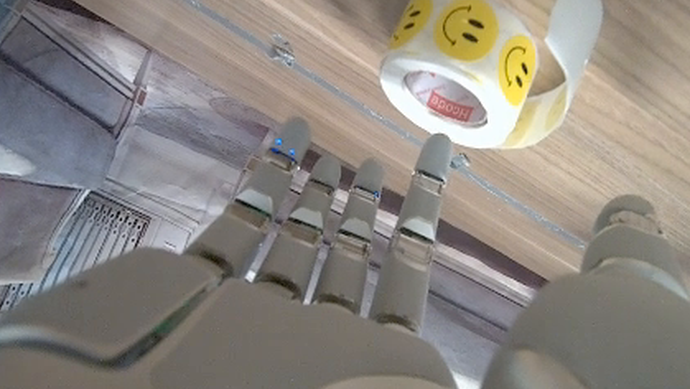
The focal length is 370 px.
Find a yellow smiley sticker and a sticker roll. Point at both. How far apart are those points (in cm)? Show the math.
Yellow smiley sticker: at (466, 25), depth ≈ 13.9 cm
Sticker roll: at (460, 65), depth ≈ 13.8 cm
Offset in the image plane ≈ 1.5 cm
Depth offset = 13.9 - 13.8 = 0.1 cm
Distance = √(offset in the image plane² + depth offset²) = √(1.5² + 0.1²) = 1.5 cm
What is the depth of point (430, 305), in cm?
59.1
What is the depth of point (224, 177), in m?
0.543
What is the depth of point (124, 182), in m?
0.532
